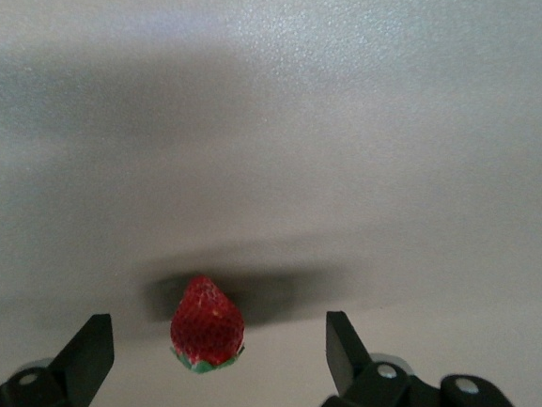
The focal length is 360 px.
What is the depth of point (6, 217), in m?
0.15
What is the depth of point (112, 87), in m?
0.13
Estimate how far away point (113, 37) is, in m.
0.13
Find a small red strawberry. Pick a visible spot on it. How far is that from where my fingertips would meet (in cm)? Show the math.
Where the fingertips would meet: at (219, 318), depth ≈ 16.4 cm
Small red strawberry: at (207, 325), depth ≈ 14.4 cm
Ahead = object depth − fingertip depth = 14.4 − 16.4 = -2.0 cm
Right of the fingertips ≈ -0.4 cm
Down from the fingertips ≈ -0.4 cm
Total distance = √(ahead² + right² + down²) = √((-2.0)² + (-0.4)² + (-0.4)²) = 2.1 cm
